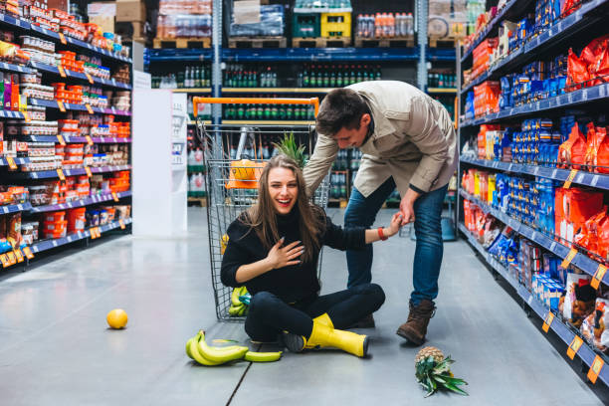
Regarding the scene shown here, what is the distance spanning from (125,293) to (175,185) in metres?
2.97

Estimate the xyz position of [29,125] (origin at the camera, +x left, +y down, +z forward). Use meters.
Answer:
(2.18, -0.61, 5.23)

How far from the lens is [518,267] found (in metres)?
4.04

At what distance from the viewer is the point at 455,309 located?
3814 millimetres

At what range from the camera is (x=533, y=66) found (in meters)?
3.96

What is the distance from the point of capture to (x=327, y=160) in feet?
10.2

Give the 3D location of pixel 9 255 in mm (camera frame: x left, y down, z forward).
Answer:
(2134, 378, 4770)

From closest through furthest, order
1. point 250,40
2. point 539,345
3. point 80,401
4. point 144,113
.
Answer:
point 80,401
point 539,345
point 144,113
point 250,40

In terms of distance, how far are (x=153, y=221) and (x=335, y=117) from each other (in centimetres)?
468

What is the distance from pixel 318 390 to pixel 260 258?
2.27 feet

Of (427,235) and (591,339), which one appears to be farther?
(427,235)

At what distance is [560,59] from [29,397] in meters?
3.00

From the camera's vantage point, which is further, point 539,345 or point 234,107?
point 234,107

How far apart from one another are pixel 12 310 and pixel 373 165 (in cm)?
221

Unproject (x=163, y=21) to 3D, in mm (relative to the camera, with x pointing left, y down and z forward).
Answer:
(2199, -2836, 10297)

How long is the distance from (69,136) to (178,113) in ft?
4.79

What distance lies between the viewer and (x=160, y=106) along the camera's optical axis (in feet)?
22.5

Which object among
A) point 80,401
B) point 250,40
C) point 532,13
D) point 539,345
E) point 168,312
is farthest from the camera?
point 250,40

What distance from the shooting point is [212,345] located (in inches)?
120

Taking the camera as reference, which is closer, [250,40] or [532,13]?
[532,13]

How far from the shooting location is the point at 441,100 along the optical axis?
35.3 ft

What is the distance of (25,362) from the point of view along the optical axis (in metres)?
2.83

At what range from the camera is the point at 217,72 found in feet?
34.4
